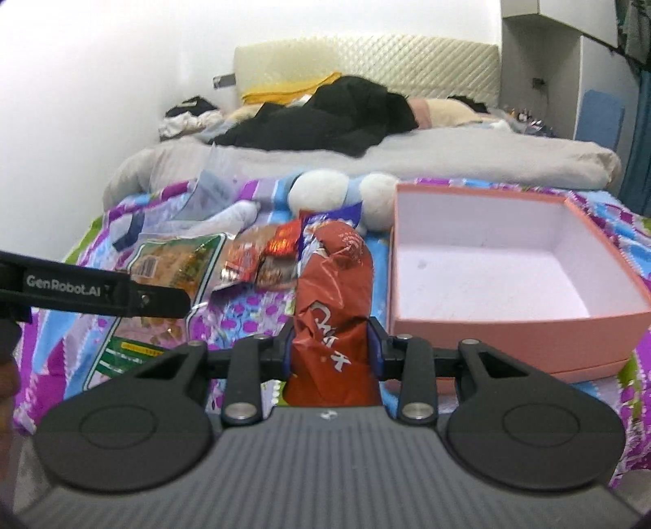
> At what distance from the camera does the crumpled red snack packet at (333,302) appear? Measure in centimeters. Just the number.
12.4
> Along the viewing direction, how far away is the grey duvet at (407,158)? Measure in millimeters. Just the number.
770
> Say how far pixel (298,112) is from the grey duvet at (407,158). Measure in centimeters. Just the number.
36.7
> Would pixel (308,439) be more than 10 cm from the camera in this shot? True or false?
False.
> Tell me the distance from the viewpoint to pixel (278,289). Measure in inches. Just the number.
18.7
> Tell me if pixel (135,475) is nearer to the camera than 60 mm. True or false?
True.
